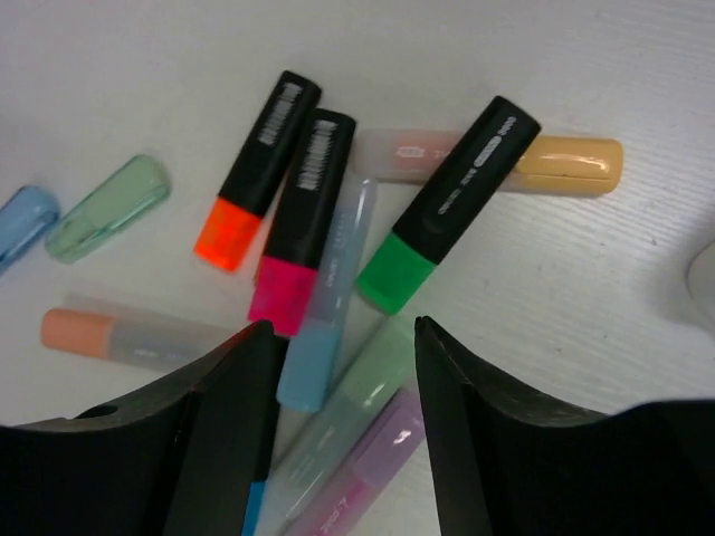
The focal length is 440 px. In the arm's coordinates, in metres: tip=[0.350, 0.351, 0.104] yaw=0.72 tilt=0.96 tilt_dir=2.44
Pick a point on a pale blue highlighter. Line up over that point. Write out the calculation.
Pale blue highlighter: at (330, 302)
Spot straight below the gripper: (380, 320)
Gap right in the picture ≈ -0.023 m
Gap up in the picture ≈ 0.009 m
Picture right, in the arm's axes = (cos(yaw), sin(yaw)) = (cos(0.72), sin(0.72)) = (0.752, 0.659)
Picture up, in the arm's axes = (-sin(yaw), cos(yaw)) = (-0.659, 0.752)
Move = gap right * picture right + gap up * picture up = -0.023 * (0.752, 0.659) + 0.009 * (-0.659, 0.752) = (-0.023, -0.008) m
Goal = tip + move = (0.350, 0.351) + (-0.023, -0.008) = (0.327, 0.343) m
Distance to move = sqrt((-0.023)^2 + (-0.008)^2) = 0.024 m
Lined up already (within 0.02 m)? 0.024 >= 0.02, so no
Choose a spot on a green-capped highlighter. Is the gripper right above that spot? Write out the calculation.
Green-capped highlighter: at (447, 206)
Spot straight below the gripper: (380, 320)
Gap right in the picture ≈ 0.034 m
Gap up in the picture ≈ 0.049 m
Picture right, in the arm's axes = (cos(yaw), sin(yaw)) = (cos(0.72), sin(0.72)) = (0.752, 0.659)
Picture up, in the arm's axes = (-sin(yaw), cos(yaw)) = (-0.659, 0.752)
Move = gap right * picture right + gap up * picture up = 0.034 * (0.752, 0.659) + 0.049 * (-0.659, 0.752) = (-0.007, 0.059) m
Goal = tip + move = (0.350, 0.351) + (-0.007, 0.059) = (0.343, 0.410) m
Distance to move = sqrt((-0.007)^2 + 0.059^2) = 0.059 m
Lined up (within 0.02 m)? 0.059 >= 0.02, so no
